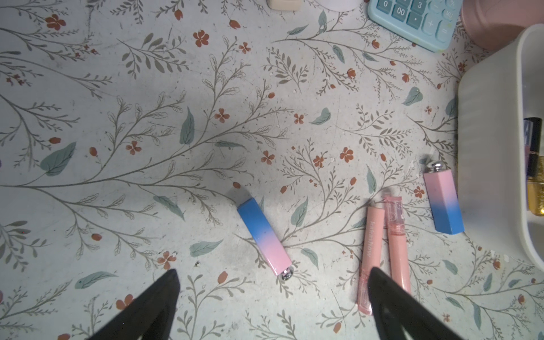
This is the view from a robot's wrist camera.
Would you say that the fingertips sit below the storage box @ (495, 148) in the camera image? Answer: yes
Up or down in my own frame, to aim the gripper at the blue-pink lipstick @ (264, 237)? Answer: down
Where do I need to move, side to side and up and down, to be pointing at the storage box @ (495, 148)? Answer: right by 23.6 cm, up by 1.7 cm
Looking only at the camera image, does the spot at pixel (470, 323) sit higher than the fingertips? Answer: no
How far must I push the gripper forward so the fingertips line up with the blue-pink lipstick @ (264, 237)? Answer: around 6.7 cm
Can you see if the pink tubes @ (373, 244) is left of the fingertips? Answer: no
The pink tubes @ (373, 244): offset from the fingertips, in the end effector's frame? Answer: right by 10.7 cm, down by 6.8 cm, forward by 8.4 cm
